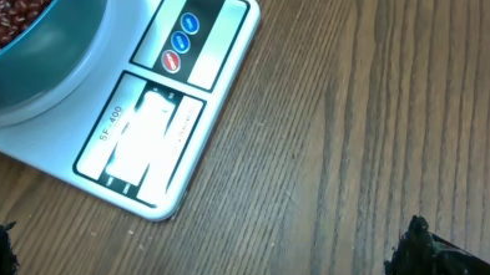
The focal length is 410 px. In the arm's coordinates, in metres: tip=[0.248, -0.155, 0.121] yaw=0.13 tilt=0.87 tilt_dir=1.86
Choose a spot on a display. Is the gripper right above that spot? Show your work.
Display: pixel (148, 130)
Going straight down, the gripper lands at: (254, 265)
Offset right in the image ≈ -0.057 m
Offset up in the image ≈ 0.073 m
Image right, in the arm's axes = (cos(yaw), sin(yaw)) = (cos(0.13), sin(0.13)) = (0.992, 0.130)
Image up, in the arm's axes = (-sin(yaw), cos(yaw)) = (-0.130, 0.992)
Move = offset right · image right + offset up · image up = -0.057 · (0.992, 0.130) + 0.073 · (-0.130, 0.992) = (-0.066, 0.065) m
Target = tip + move = (0.248, -0.155) + (-0.066, 0.065) = (0.182, -0.090) m
Distance to move = √((-0.066)² + 0.065²) = 0.093 m
Lined up (within 0.02 m)? 0.093 ≥ 0.02, so no
